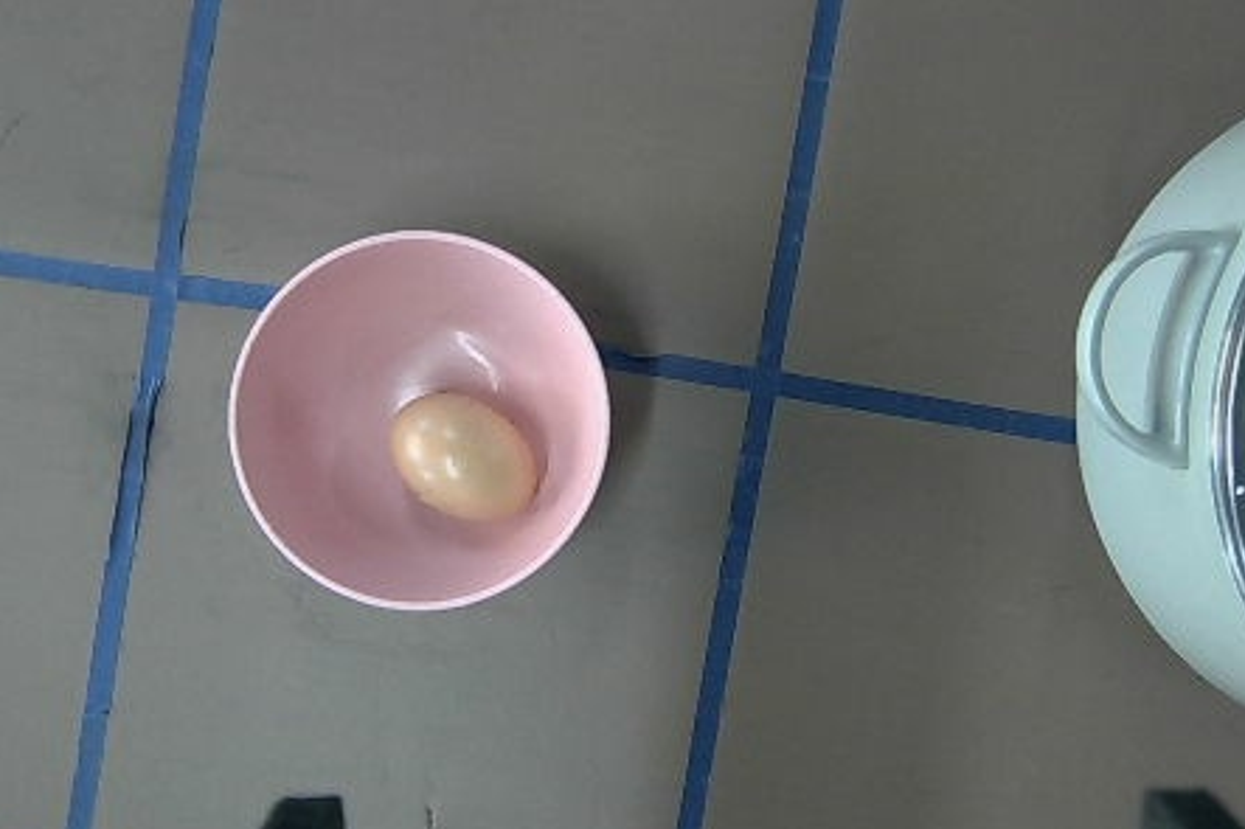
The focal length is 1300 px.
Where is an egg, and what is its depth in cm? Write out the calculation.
Position in the image: (470, 456)
Edges: (410, 405), (519, 515)
Apparent size = sqrt((519 - 410)^2 + (515 - 405)^2) = 155 px
True size: about 5.8 cm
Distance = focal length * true size / apparent size = 1300 * 5.8 / 155 = 48.6 cm
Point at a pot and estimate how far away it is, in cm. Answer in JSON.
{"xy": [1159, 495], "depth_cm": 42.1}
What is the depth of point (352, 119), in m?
0.514
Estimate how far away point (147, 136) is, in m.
0.514
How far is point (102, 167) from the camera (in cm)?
51.4
